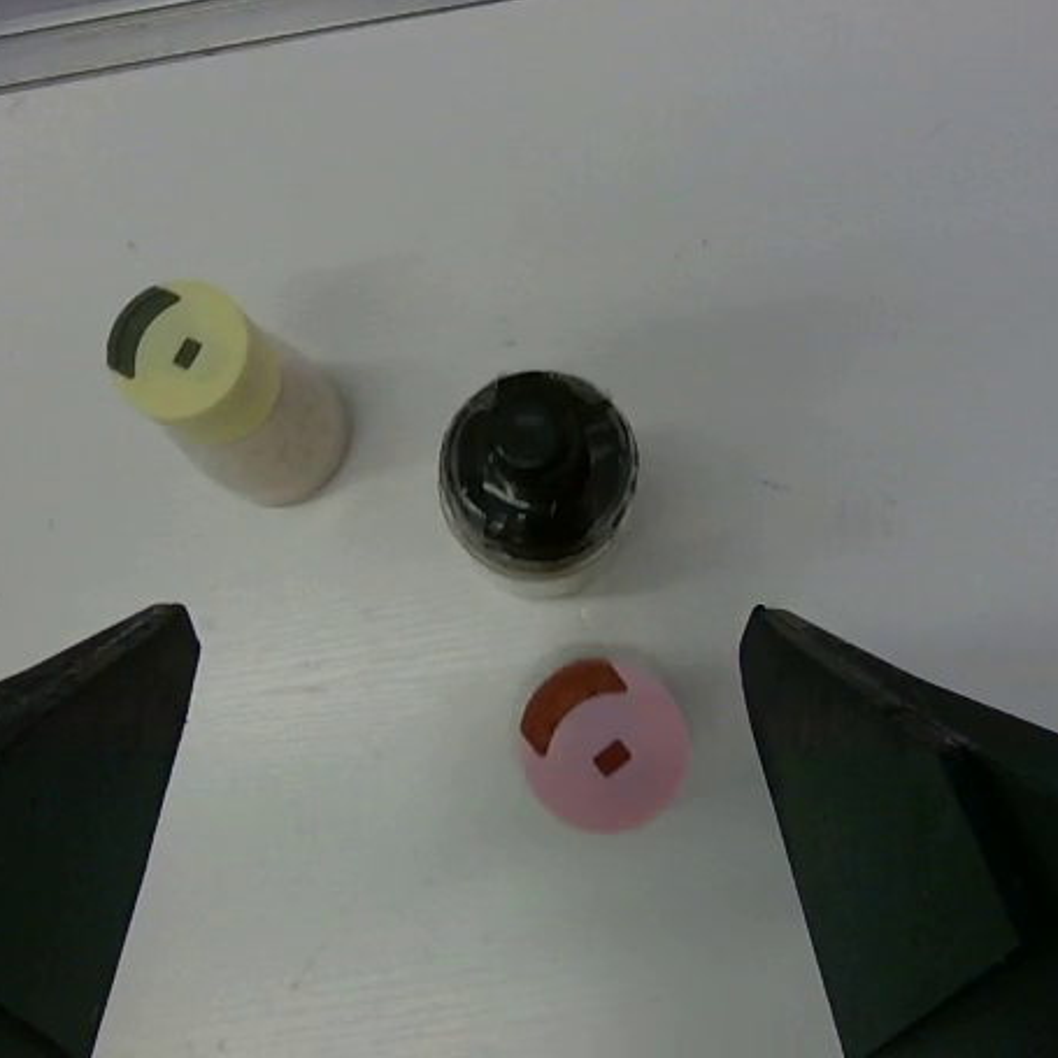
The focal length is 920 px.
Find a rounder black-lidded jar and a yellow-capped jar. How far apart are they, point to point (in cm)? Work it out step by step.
Rounder black-lidded jar: pixel (535, 473), depth: about 23.9 cm
Yellow-capped jar: pixel (224, 382), depth: about 28.0 cm
Offset in the image plane: about 9.6 cm
Depth offset = 28.0 - 23.9 = 4.1 cm
Total distance = sqrt(offset in the image plane^2 + depth offset^2) = sqrt(9.6^2 + 4.1^2) = 10.4 cm
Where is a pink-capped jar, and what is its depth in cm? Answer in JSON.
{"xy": [603, 745], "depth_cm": 24.6}
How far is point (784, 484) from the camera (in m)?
0.359
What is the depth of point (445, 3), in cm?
42.5
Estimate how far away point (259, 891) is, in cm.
35.0
